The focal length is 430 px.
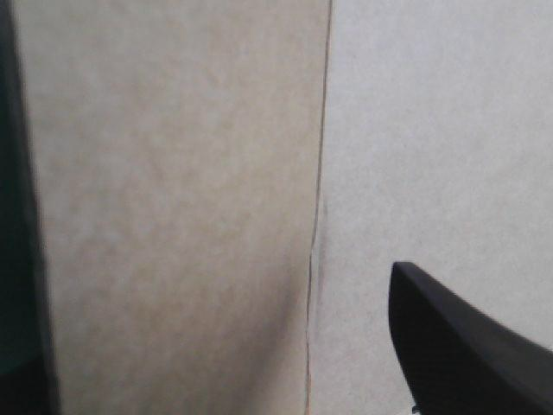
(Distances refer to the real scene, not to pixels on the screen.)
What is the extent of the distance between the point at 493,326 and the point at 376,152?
0.092 meters

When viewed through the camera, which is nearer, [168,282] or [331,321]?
[168,282]

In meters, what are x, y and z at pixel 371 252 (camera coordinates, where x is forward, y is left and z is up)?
(0.180, -0.041, -0.028)

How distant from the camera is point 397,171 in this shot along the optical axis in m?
0.174

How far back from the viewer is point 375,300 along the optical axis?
0.189 metres

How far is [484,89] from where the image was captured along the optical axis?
0.185 m

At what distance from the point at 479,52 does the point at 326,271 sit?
0.110 metres

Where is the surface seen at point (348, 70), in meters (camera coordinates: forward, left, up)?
(0.150, -0.026, 0.041)

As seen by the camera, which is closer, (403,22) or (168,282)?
(168,282)

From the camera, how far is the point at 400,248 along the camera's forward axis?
0.614ft

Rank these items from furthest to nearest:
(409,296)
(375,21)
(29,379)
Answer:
1. (375,21)
2. (409,296)
3. (29,379)

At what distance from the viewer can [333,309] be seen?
0.178 metres

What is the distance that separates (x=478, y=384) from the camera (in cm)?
7.3

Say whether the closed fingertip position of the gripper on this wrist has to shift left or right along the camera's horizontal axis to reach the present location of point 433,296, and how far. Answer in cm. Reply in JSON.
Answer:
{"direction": "right", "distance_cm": 3.4}

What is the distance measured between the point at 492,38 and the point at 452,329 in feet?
0.468

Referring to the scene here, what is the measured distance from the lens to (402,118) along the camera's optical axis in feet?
0.551

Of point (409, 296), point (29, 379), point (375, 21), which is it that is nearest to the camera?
point (29, 379)

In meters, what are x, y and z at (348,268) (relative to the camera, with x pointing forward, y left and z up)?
(0.176, -0.031, -0.034)

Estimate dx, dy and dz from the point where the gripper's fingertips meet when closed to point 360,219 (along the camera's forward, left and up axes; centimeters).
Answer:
(5.2, -3.3, 1.8)

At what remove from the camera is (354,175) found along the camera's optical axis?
0.164 m

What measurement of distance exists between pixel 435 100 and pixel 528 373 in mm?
127

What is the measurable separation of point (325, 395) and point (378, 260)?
64 millimetres

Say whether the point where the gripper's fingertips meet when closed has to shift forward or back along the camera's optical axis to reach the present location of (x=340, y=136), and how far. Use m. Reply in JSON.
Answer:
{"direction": "forward", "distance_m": 0.036}

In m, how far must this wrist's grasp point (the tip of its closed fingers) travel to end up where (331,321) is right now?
0.068

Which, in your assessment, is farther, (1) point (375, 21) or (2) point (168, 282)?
(1) point (375, 21)

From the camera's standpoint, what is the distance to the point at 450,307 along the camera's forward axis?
0.091 metres

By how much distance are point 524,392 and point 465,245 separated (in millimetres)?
159
